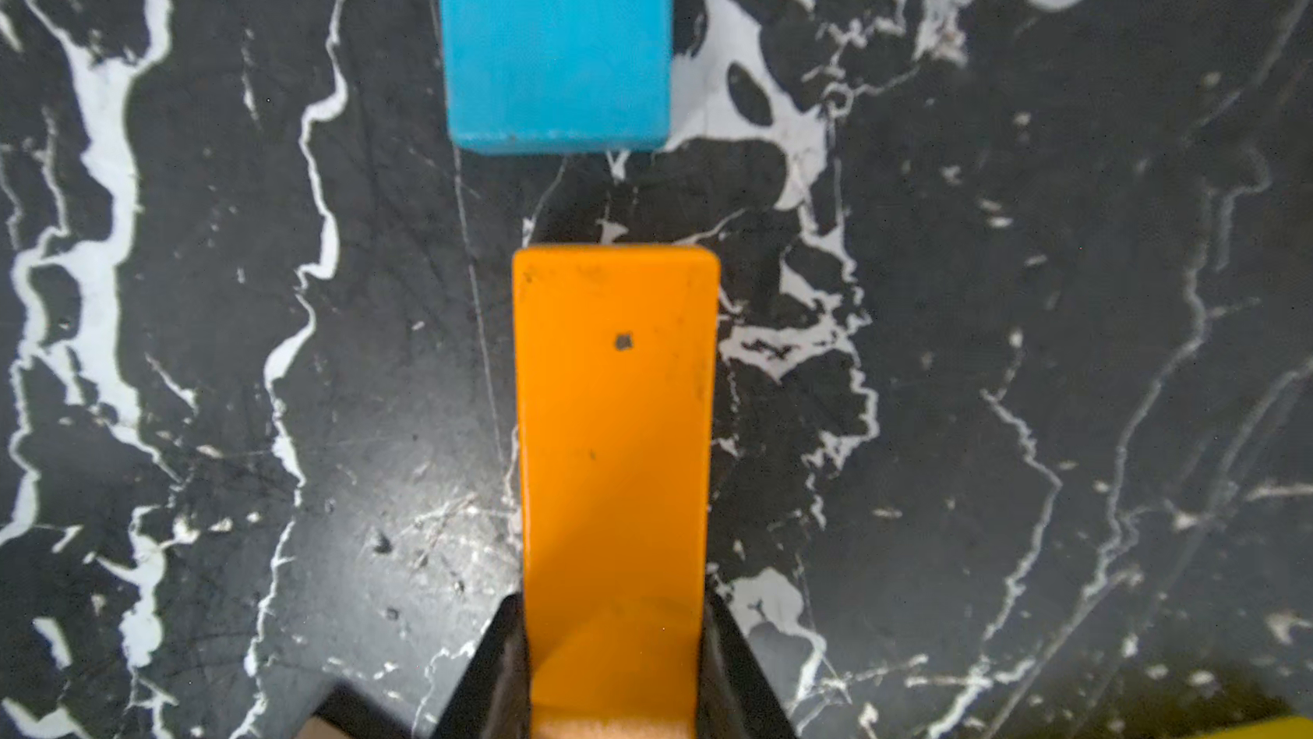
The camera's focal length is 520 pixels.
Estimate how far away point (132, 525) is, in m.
0.10
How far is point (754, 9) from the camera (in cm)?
7.6
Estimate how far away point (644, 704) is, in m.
0.08
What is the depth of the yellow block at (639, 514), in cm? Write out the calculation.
True size ≈ 2.5 cm
Edges: (524, 514), (705, 514)
Size in the image = 705 - 524 = 181 px
Distance = focal length × true size / size in the image = 520 × 2.5 / 181 = 7.2 cm
